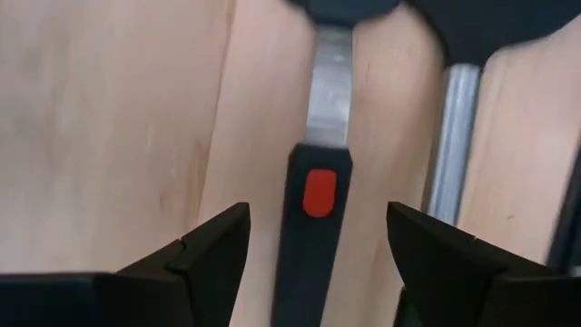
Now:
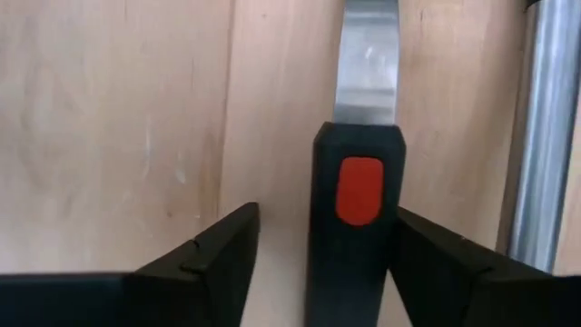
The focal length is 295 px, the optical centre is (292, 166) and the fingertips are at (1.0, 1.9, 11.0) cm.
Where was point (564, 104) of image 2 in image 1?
[462, 145]
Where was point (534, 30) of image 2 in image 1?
[446, 87]
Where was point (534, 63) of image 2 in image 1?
[444, 111]
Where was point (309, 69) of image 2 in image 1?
[282, 100]
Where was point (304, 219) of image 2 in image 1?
[277, 210]
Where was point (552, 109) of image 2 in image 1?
[454, 148]
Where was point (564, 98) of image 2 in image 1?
[462, 139]
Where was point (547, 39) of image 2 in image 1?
[454, 95]
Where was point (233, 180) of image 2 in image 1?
[216, 178]
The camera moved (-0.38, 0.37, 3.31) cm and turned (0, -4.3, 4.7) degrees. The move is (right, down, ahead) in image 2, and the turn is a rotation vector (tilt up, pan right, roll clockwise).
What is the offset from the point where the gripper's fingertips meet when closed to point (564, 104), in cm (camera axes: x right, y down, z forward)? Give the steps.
In image 1: (462, 145)
Lens distortion: small
Without the rotation = (462, 145) rotated by (0, 4.3, -4.7) degrees = (490, 129)
Parallax in x = 490 - 564 = -74 px
Pixels from centre = 490 - 292 = 198 px
Depth = (focal length * move right - pixels from centre * move ahead) / parallax = (295 * (-0.38) - 198 * 3.31) / (-74) = (-112.1 - 655.38) / (-74) = -767.48 / (-74) = 10.4 cm
Right of the camera = (x - centre x) * depth / focal length = (564 - 292) * 10.4 / 295 = 9.6 cm
Down from the camera = (y - centre y) * depth / focal length = (104 - 166) * 10.4 / 295 = -2.2 cm
Offset = (right, down, depth) - fingertips = (9.6, -2.2, 10.4) - (1.0, 1.9, 11.0) = (8.6, -4.1, -0.6) cm
Is that point where the fingertips would close? no
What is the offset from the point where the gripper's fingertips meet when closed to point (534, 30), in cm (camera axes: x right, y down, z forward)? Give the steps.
In image 1: (446, 87)
Lens distortion: small
Without the rotation = (446, 87) rotated by (0, 4.3, -4.7) degrees = (468, 70)
Parallax in x = 468 - 534 = -66 px
Pixels from centre = 468 - 292 = 176 px
Depth = (focal length * move right - pixels from centre * move ahead) / parallax = (295 * (-0.38) - 176 * 3.31) / (-66) = (-112.1 - 582.56) / (-66) = -694.66 / (-66) = 10.5 cm
Right of the camera = (x - centre x) * depth / focal length = (534 - 292) * 10.5 / 295 = 8.6 cm
Down from the camera = (y - centre y) * depth / focal length = (30 - 166) * 10.5 / 295 = -4.8 cm
Offset = (right, down, depth) - fingertips = (8.6, -4.8, 10.5) - (1.0, 1.9, 11.0) = (7.6, -6.7, -0.5) cm
Is that point where the fingertips would close? no
